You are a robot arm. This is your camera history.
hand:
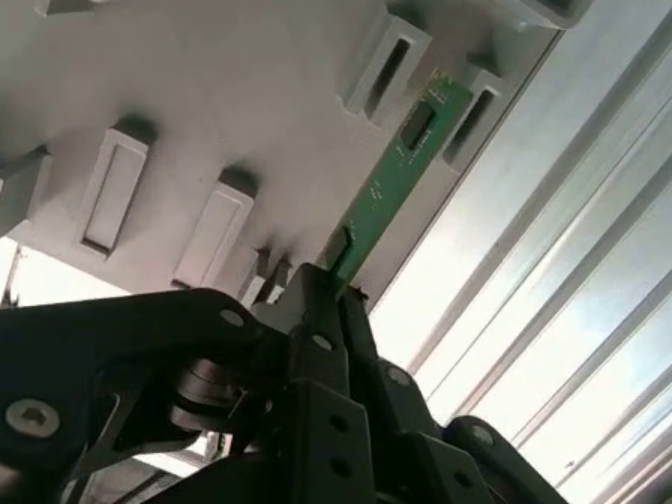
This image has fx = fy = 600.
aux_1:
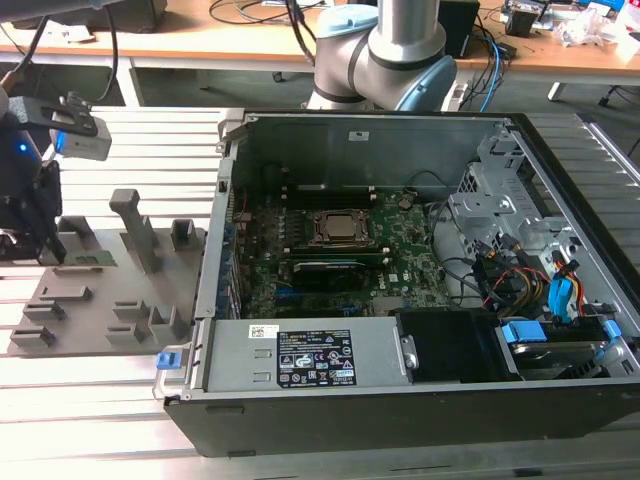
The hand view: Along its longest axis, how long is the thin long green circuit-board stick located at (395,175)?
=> Approximately 0.058m.
